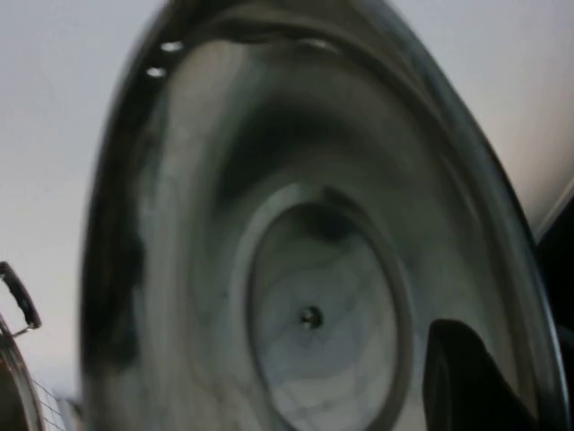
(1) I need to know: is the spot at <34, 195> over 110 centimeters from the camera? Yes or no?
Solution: no
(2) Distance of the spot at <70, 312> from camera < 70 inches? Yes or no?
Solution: yes
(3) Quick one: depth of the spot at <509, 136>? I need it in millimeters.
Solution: The spot at <509, 136> sits about 589 millimeters away.
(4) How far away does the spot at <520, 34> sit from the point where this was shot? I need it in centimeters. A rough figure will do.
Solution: Roughly 52 centimeters from the viewpoint.
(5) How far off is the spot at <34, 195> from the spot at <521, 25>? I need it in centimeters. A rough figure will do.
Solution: Around 59 centimeters, point to point.
